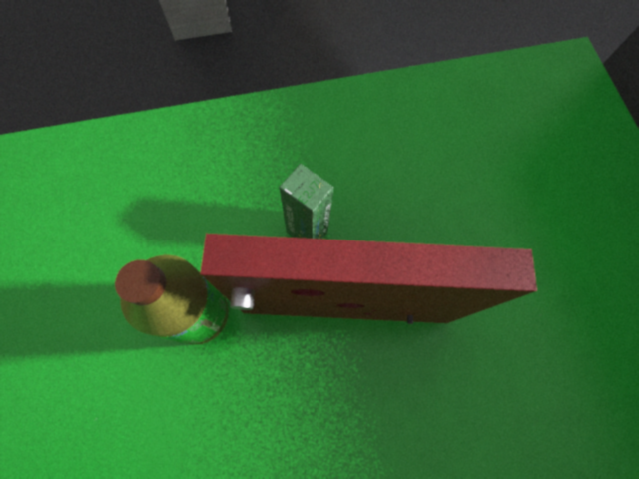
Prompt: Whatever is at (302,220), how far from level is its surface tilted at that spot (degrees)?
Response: Around 90°.

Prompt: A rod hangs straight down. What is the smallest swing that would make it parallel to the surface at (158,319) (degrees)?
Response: Around 32°.

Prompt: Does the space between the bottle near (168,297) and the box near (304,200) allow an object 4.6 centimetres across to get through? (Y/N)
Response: Y.

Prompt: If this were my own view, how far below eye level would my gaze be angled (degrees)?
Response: Around 71°.

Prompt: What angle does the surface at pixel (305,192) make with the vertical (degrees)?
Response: Around 90°.

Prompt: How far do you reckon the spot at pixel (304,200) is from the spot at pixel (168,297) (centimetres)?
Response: Around 13.2 centimetres.

